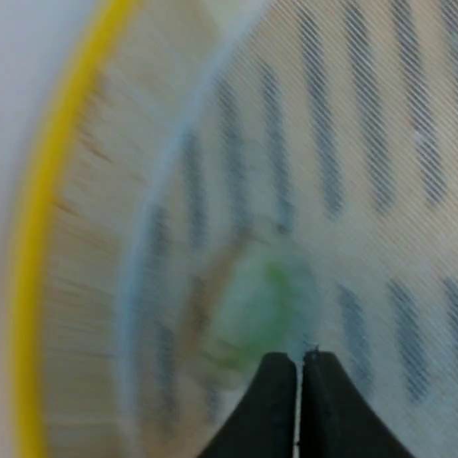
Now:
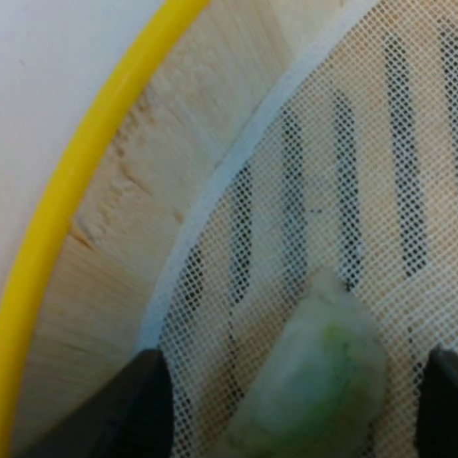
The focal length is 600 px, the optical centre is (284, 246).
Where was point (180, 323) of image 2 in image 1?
[152, 269]
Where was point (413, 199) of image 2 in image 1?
[330, 155]
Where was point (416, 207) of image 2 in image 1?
[332, 162]
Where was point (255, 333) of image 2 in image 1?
[211, 272]
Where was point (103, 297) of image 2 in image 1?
[86, 255]
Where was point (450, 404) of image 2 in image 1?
on the gripper
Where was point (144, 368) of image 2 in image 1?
on the gripper
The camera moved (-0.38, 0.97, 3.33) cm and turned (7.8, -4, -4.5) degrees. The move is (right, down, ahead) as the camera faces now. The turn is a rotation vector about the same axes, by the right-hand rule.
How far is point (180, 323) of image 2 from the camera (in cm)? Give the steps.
In image 1: (152, 269)
Lens distortion: small
With the camera's turn undone = (152, 269) rotated by (-7.8, 4, 4.5) degrees = (189, 342)
Disparity in y = 342 − 323 = 19 px
Pixels from centre = 342 − 246 = 96 px
Depth = (focal length × move down − pixels from centre × move ahead) ÷ disparity = (600 × 0.97 − 96 × 3.33) ÷ 19 = (582 − 319.68) ÷ 19 = 262.32 ÷ 19 = 13.8 cm
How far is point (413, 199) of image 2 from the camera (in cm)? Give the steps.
In image 1: (330, 155)
Lens distortion: small
With the camera's turn undone = (330, 155) rotated by (-7.8, 4, 4.5) degrees = (376, 242)
Disparity in y = 242 − 199 = 43 px
Pixels from centre = 242 − 246 = -4 px
Depth = (focal length × move down − pixels from centre × move ahead) ÷ disparity = (600 × 0.97 − (-4) × 3.33) ÷ 43 = (582 − (-13.32)) ÷ 43 = 595.32 ÷ 43 = 13.8 cm
